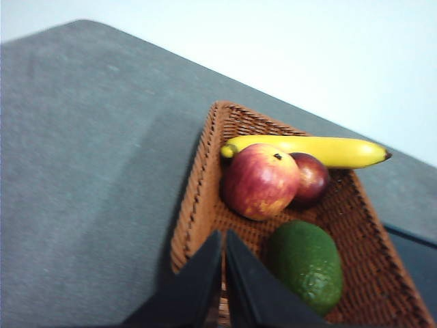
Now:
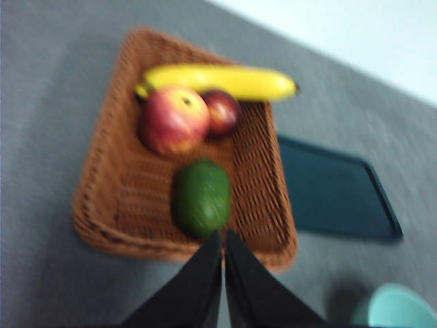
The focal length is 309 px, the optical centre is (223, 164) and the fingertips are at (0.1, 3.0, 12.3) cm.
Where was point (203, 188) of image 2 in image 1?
[308, 247]
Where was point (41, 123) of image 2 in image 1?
[128, 178]
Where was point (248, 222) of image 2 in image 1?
[356, 309]
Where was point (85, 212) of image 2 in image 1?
[186, 253]
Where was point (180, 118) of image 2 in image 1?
[272, 172]
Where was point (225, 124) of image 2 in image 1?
[314, 186]
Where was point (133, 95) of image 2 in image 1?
[219, 156]
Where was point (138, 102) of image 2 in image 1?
[221, 165]
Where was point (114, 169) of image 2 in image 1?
[207, 220]
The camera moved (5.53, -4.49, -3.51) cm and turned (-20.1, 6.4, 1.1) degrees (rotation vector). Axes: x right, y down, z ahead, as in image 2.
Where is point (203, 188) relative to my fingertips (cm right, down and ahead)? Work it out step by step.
Same point in image 1: (308, 247)
Lens distortion: small
With the camera's turn undone = (308, 247) rotated by (20.1, -6.4, -1.1) degrees = (270, 135)
Disparity in x = 270 − 203 = 67 px
Pixels from centre = 270 − 223 = 47 px
Depth = (focal length × move right − pixels from centre × move ahead) / disparity = (309 × 5.53 − 47 × (-3.51)) / 67 = (1708.77 − (-164.97)) / 67 = 1873.74 / 67 = 28.0 cm
Right of the camera = (x − centre x) × depth / focal length = (203 − 223) × 28.0 / 309 = -1.8 cm
Down from the camera = (y − centre y) × depth / focal length = (188 − 164) × 28.0 / 309 = 2.2 cm
Offset = (right, down, depth) − fingertips = (-1.8, 2.2, 28.0) − (0.1, 3.0, 12.3) = (-1.9, -0.8, 15.7) cm
Between the fingers? no
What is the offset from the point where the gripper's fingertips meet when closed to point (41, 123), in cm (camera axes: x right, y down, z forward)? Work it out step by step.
Same point in image 1: (128, 178)
Lens distortion: small
With the camera's turn undone = (128, 178) rotated by (20.1, -6.4, -1.1) degrees = (82, 67)
Disparity in y = 67 − 123 = -56 px
Pixels from centre = 67 − 164 = -97 px
Depth = (focal length × move down − pixels from centre × move ahead) / disparity = (309 × (-4.49) − (-97) × (-3.51)) / (-56) = (-1387.41 − 340.47) / (-56) = -1727.88 / (-56) = 30.9 cm
Right of the camera = (x − centre x) × depth / focal length = (41 − 223) × 30.9 / 309 = -18.2 cm
Down from the camera = (y − centre y) × depth / focal length = (123 − 164) × 30.9 / 309 = -4.1 cm
Offset = (right, down, depth) − fingertips = (-18.2, -4.1, 30.9) − (0.1, 3.0, 12.3) = (-18.3, -7.1, 18.6) cm
Between the fingers? no
